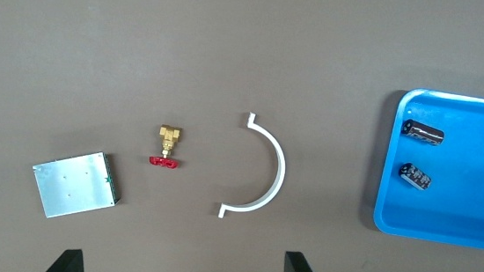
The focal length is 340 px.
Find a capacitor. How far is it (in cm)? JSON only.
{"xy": [422, 131], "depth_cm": 59.3}
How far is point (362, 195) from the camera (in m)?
0.635
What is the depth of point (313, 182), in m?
0.633
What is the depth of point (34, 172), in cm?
60.3
